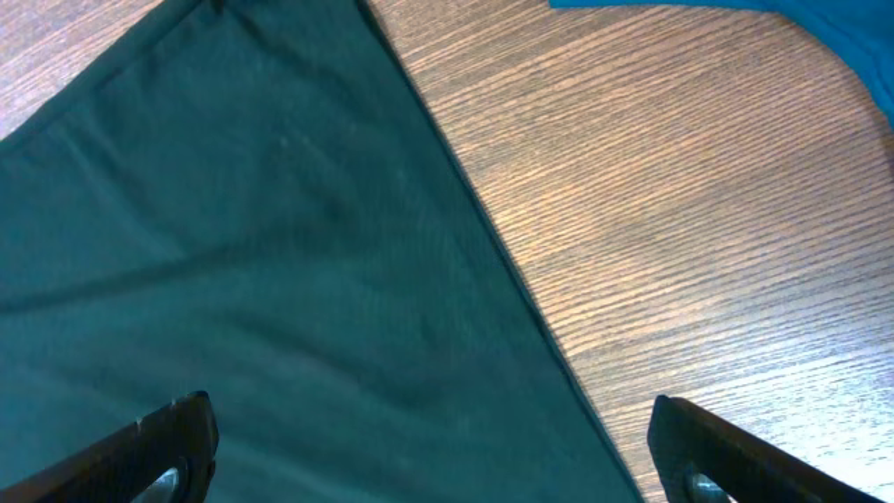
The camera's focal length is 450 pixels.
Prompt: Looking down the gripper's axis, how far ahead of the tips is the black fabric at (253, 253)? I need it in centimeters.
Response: 15.6 cm

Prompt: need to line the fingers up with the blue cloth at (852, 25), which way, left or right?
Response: Right

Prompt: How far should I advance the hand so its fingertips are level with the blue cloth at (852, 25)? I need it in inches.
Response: 5.2 in

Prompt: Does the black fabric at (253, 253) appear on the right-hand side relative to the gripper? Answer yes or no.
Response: No

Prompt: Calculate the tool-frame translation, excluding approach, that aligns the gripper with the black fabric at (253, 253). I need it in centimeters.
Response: 10.7 cm to the left, 3.5 cm down

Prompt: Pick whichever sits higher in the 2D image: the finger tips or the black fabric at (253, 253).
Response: The black fabric at (253, 253)

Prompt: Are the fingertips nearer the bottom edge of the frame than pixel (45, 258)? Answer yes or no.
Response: Yes

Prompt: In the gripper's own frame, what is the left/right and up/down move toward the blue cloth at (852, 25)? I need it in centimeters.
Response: 16.4 cm to the right, 7.8 cm up

